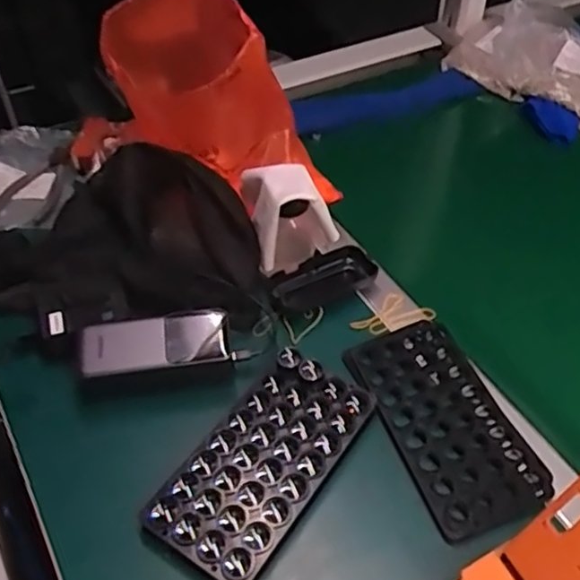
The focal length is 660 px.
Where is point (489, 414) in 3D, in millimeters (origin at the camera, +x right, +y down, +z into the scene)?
(178, 111, 582)

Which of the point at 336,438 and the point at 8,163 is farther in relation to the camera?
the point at 8,163

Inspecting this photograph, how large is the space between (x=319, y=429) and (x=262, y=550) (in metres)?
0.113

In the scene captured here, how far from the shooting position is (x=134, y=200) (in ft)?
2.313

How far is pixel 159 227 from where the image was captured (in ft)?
2.370

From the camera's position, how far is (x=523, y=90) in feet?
2.984

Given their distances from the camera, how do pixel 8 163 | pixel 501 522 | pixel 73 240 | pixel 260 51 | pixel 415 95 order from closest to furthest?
pixel 501 522 → pixel 260 51 → pixel 73 240 → pixel 8 163 → pixel 415 95

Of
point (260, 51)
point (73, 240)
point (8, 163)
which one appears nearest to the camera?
point (260, 51)

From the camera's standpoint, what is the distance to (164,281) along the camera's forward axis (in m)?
0.677

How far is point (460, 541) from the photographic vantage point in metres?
0.508

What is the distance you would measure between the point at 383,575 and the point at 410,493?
0.225 ft

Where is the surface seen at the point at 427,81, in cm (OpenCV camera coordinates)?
(20.9, -31.7, 98.5)

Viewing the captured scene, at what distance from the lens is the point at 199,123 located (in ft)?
2.530

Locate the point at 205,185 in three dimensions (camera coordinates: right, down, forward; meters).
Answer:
(-0.087, -0.110, 0.696)

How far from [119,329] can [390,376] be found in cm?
24.8

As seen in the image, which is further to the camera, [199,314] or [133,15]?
[133,15]

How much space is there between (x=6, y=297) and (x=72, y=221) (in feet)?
0.341

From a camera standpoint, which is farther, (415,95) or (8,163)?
(415,95)

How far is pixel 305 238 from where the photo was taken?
0.691 metres

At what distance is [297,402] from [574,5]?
3.264ft

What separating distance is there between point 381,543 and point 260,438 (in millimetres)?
127

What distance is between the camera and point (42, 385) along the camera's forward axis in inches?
24.15

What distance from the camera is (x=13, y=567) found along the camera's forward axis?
665mm
